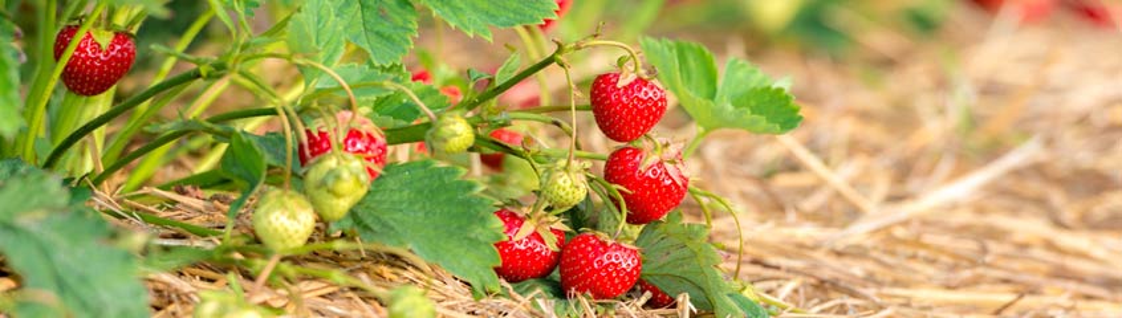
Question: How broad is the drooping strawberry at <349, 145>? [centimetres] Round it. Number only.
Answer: 3

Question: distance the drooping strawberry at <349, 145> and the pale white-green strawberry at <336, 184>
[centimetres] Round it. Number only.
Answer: 3

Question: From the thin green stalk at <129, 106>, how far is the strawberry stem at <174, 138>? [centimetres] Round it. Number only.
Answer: 2

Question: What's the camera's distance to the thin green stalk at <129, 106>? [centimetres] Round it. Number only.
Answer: 69

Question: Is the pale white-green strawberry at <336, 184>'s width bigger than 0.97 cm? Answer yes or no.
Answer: yes

